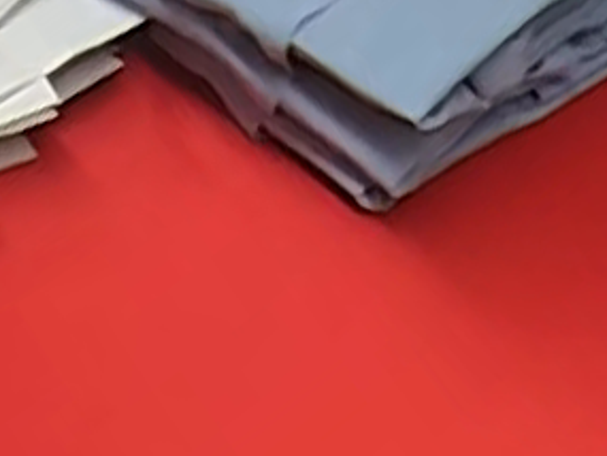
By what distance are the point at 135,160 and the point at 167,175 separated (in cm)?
1.8

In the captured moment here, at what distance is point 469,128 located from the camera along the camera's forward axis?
62.3cm

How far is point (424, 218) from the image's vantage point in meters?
0.628

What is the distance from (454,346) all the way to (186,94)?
183 mm

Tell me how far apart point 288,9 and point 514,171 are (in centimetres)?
14.7

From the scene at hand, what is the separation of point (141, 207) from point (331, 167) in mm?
87

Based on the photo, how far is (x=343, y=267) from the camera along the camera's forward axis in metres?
0.590

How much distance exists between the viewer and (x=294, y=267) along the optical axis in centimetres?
58.2

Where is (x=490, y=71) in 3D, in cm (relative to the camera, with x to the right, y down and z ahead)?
(8.4, -7.0, 59.6)

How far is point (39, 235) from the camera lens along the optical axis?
58.3 centimetres

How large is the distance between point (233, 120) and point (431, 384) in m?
0.173

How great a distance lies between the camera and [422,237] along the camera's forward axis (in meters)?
0.619

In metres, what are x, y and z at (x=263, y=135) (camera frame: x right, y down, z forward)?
(-0.019, -0.044, 0.641)

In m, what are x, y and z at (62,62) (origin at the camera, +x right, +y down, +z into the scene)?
(-0.112, -0.077, 0.639)

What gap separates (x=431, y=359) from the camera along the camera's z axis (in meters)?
0.561

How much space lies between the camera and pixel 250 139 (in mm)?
644

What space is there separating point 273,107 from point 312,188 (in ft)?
0.140

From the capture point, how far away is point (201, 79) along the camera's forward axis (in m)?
0.662
